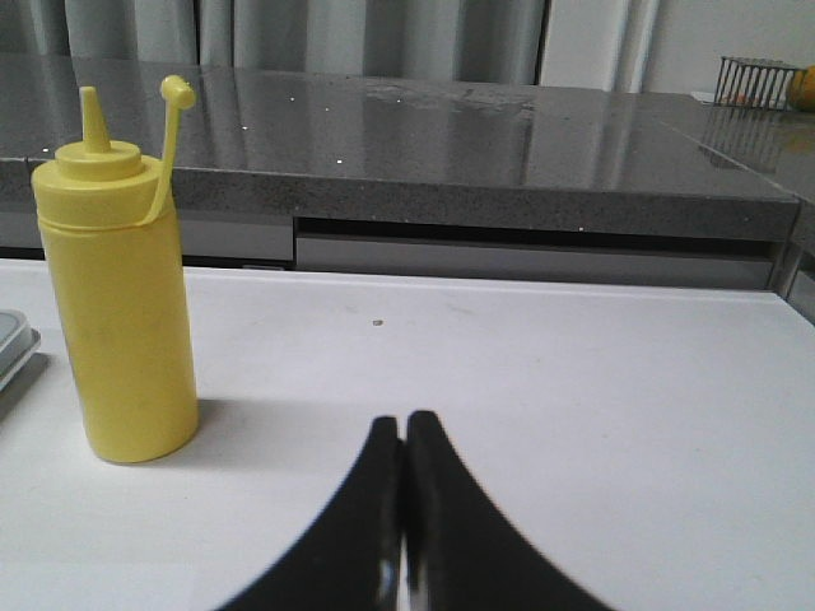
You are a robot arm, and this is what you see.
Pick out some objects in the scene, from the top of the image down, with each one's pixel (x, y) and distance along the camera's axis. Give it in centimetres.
- black wire basket: [741, 82], 102.4 cm
- yellow mustard bottle: [110, 231], 29.8 cm

